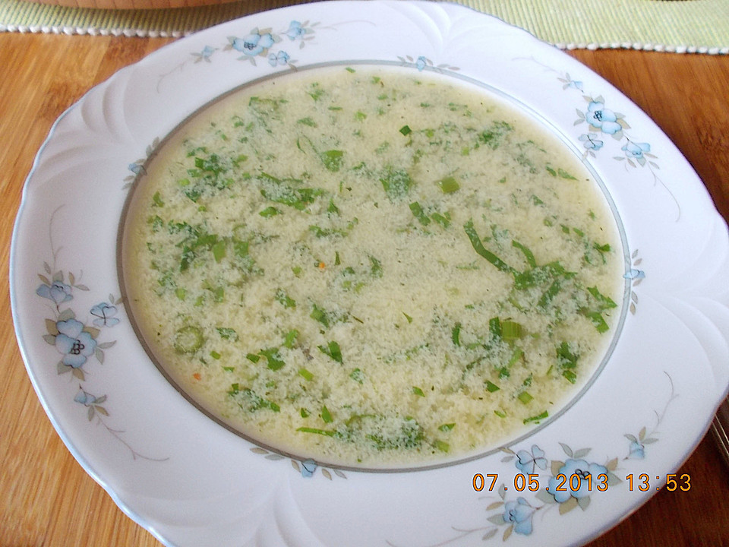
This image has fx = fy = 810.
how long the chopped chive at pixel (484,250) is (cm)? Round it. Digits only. 2
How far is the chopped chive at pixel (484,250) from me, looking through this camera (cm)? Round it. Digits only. 27
